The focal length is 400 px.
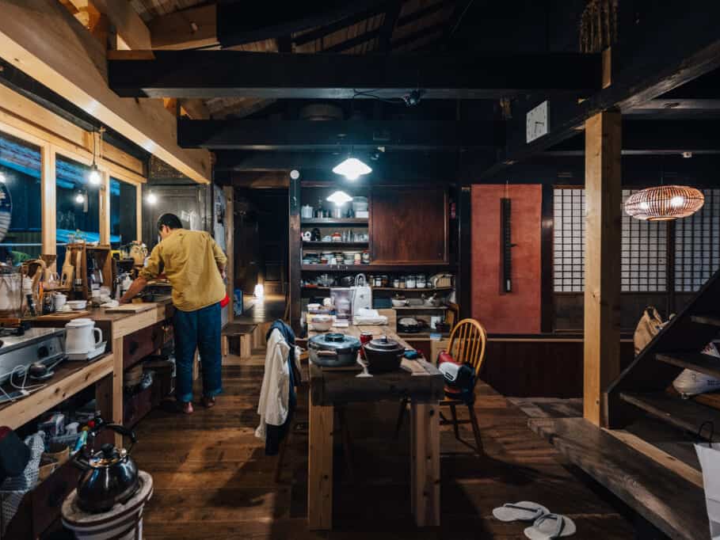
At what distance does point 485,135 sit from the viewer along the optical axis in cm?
452

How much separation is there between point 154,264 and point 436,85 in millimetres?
2960

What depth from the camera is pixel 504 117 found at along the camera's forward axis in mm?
4840

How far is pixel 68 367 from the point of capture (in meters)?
2.44

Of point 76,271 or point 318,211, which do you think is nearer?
point 76,271

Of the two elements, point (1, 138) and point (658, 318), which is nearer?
point (1, 138)

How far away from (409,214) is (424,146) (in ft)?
4.54

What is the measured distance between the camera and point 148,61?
9.69 feet

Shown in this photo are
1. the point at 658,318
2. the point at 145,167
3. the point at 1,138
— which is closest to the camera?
the point at 1,138

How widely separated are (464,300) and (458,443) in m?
2.82

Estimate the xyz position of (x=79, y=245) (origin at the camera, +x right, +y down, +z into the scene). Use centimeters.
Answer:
(-245, -22, 351)

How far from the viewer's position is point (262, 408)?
99.4 inches

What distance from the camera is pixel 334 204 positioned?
6.17m

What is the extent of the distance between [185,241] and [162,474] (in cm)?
201

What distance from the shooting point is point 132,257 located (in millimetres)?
4641

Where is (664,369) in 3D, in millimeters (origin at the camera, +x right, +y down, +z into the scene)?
(1851, 604, 2380)

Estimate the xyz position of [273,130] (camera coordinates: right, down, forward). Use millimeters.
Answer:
(-974, -1583, 4510)

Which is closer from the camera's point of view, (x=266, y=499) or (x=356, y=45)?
(x=266, y=499)

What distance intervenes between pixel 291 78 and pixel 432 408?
8.18 ft

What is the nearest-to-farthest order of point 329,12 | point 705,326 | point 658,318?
point 705,326, point 329,12, point 658,318

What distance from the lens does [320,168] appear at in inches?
230

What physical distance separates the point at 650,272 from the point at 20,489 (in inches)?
285

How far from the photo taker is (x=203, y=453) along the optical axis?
3104mm
